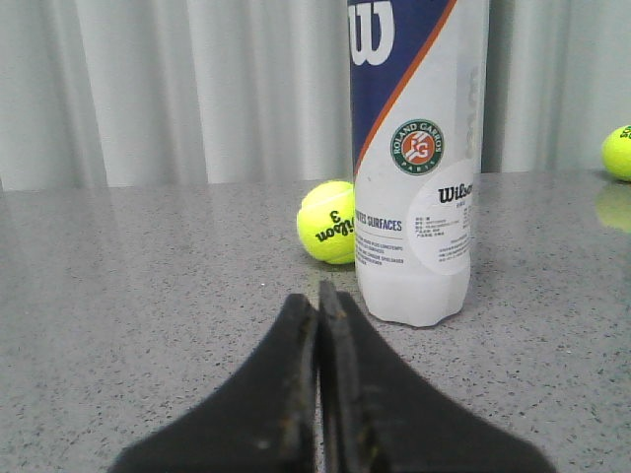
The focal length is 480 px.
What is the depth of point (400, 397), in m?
0.072
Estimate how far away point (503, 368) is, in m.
0.263
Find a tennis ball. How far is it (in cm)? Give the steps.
Pixel: (325, 222)
Edge pixels: (325, 182), (325, 261)
Span in pixels = 261 - 182 = 79 px
Physical span ≈ 6.4 cm
Depth = focal length · physical span / span in pixels = 480 · 6.4 / 79 = 38.9 cm
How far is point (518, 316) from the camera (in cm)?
31.0
